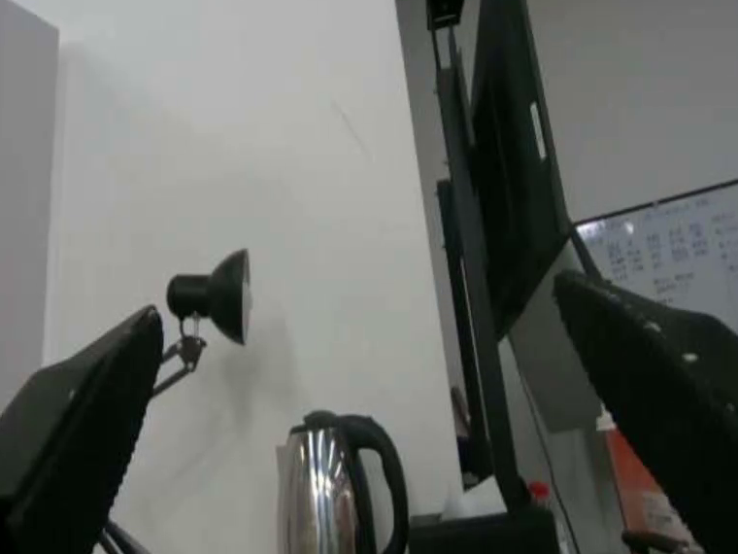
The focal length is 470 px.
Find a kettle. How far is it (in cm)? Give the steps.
Pixel: (335, 509)
Edges: (277, 508), (407, 506)
Size in the image = sqrt((407 - 277)^2 + (508 - 506)^2) = 130 px
True size ≈ 19.9 cm
Depth = focal length * true size / size in the image = 470 * 19.9 / 130 = 71.9 cm
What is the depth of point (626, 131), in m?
2.544
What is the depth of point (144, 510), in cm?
89.8
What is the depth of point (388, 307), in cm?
82.2
